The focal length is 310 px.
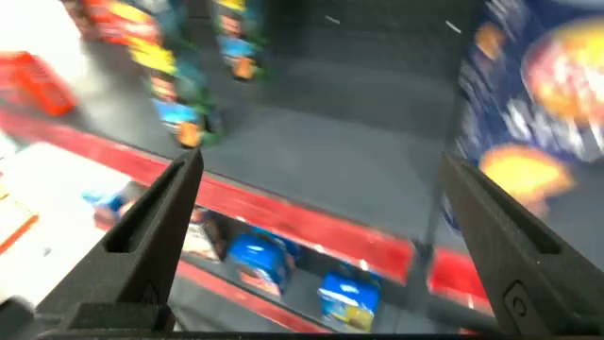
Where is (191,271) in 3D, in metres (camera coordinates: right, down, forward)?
(-0.270, 0.252, 0.763)

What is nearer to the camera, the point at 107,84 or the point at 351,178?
the point at 351,178

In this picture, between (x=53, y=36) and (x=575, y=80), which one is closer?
(x=575, y=80)

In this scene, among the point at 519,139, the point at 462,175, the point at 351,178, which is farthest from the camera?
the point at 351,178

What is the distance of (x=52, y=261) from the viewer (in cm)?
148.5

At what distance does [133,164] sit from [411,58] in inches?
17.72

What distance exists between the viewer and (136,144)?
1.391 ft

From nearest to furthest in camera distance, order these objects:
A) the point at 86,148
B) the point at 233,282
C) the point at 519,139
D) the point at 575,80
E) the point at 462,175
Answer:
the point at 462,175
the point at 575,80
the point at 519,139
the point at 86,148
the point at 233,282

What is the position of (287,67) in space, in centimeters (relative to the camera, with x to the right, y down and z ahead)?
(-2.2, -17.5, 52.7)

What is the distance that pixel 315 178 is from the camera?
0.350 meters

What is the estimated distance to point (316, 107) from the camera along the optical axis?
443 mm

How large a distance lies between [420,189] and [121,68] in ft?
1.950

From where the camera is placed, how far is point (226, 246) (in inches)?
30.30

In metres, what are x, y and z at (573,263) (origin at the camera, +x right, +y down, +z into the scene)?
(0.066, 0.023, 0.074)

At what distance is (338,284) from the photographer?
566 mm

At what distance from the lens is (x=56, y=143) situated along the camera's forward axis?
48.0 cm

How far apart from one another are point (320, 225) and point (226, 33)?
1.071 ft

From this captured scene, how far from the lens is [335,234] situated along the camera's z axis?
0.317 m

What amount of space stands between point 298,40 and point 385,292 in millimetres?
557

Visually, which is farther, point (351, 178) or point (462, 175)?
point (351, 178)

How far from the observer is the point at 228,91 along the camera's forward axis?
0.502 metres

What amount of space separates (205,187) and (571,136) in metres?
0.345

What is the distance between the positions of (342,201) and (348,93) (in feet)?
0.650
